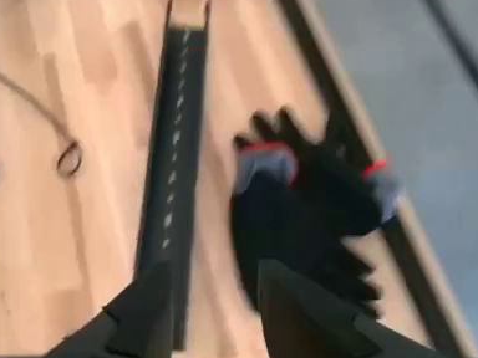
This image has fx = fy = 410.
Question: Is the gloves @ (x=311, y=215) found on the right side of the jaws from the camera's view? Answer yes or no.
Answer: yes

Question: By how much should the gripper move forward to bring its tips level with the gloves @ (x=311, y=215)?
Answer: about 10.8 inches

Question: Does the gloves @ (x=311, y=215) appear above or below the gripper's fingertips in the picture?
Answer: above

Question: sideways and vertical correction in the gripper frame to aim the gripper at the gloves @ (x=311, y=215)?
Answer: 4.5 inches right, 3.4 inches down

